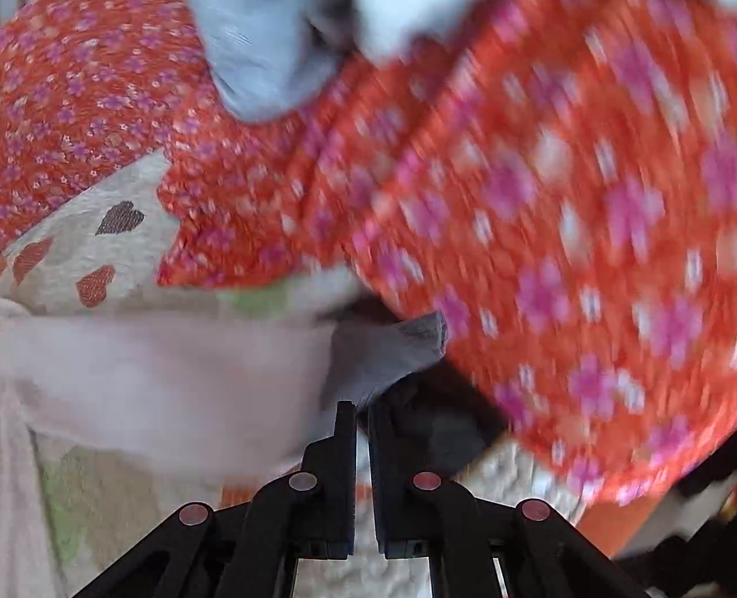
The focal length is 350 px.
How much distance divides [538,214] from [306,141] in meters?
0.208

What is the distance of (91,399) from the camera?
231mm

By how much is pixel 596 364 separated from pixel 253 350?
24.1 centimetres

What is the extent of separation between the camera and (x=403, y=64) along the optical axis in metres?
0.214

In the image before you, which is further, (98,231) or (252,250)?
(98,231)

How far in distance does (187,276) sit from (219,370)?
114 mm

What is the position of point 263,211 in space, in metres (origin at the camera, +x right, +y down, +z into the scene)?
(-0.100, -0.086, 0.323)

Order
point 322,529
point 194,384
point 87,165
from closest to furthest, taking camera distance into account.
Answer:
point 322,529 < point 194,384 < point 87,165

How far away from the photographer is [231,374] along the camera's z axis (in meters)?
0.255

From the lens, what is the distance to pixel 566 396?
174 mm

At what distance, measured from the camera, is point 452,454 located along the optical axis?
7.77 inches

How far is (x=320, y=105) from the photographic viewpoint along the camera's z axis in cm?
27.3

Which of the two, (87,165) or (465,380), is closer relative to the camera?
(465,380)

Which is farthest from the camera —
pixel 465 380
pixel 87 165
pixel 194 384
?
pixel 87 165

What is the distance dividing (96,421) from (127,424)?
3.7 cm

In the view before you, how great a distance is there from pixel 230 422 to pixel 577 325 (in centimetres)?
23.2

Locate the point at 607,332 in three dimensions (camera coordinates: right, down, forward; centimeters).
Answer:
(12.4, 1.5, 15.1)

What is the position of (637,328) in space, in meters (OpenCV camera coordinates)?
(0.135, 0.012, 0.138)

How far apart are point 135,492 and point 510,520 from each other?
252mm

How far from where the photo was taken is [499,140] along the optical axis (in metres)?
0.170

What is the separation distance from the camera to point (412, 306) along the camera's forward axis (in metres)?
0.249

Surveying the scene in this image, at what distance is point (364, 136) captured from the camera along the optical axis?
0.250 m

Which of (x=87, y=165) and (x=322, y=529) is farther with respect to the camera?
(x=87, y=165)
